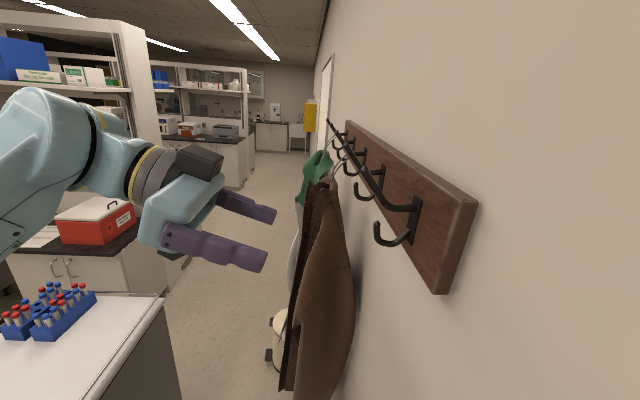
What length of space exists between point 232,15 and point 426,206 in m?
3.44

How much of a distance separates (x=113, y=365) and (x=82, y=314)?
311mm

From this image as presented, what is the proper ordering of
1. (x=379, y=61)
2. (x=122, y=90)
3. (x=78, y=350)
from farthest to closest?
1. (x=122, y=90)
2. (x=78, y=350)
3. (x=379, y=61)

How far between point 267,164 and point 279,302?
4.78m

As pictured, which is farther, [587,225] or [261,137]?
[261,137]

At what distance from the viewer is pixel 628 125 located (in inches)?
4.69

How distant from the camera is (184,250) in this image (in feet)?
0.63

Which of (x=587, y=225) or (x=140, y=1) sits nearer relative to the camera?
(x=587, y=225)

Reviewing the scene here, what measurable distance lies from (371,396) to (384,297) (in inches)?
8.06

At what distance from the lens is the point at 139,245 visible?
1871mm

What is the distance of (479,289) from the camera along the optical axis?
211 millimetres

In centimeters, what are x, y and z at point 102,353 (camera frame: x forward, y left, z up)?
(86.7, 72.8, -51.4)

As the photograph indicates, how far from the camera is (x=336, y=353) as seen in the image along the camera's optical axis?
66.5cm

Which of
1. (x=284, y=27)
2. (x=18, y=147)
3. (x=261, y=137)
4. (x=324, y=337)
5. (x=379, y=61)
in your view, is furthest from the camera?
(x=261, y=137)

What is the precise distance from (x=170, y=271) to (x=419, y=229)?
259.7 centimetres

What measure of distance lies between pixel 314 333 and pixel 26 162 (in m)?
0.58

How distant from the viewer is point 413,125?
358mm

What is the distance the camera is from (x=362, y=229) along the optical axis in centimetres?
62.1

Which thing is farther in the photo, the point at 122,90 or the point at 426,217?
the point at 122,90

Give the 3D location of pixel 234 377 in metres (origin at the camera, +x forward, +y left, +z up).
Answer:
(1.711, 0.565, -1.173)

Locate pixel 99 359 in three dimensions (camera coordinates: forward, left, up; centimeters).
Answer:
(84.7, 72.2, -52.2)

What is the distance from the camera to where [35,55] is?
59.64 inches

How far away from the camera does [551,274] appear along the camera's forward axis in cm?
15.1
